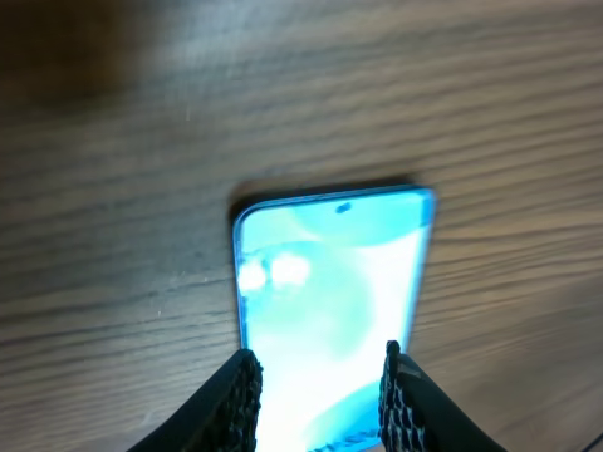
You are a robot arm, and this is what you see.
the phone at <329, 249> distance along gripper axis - 6.4 cm
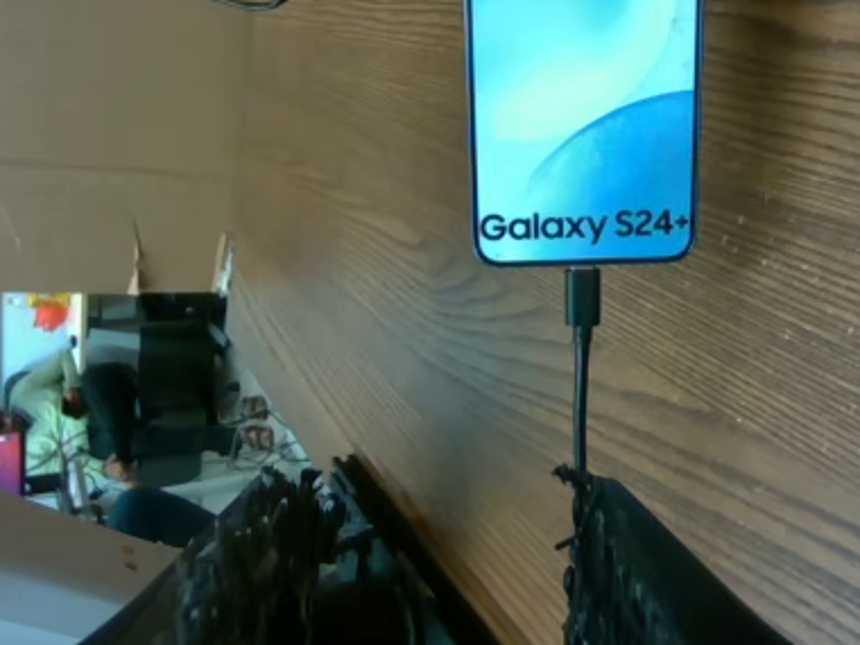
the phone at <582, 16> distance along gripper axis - 16.6 cm
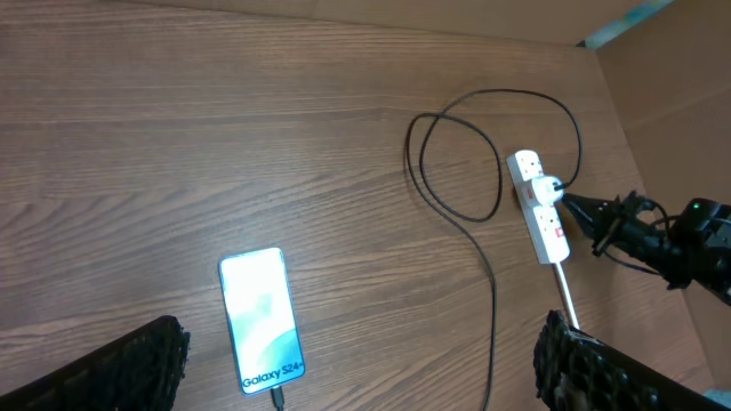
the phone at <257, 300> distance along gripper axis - 27.8 cm
